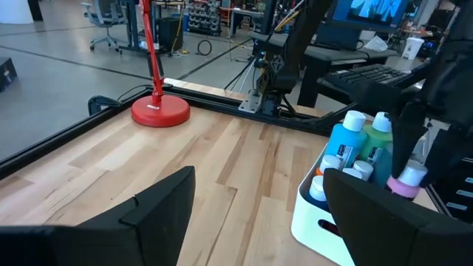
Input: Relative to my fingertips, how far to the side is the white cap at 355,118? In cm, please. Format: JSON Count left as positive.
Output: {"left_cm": -15.7}
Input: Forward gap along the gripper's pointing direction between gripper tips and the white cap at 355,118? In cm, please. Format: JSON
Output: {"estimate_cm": 23.3}
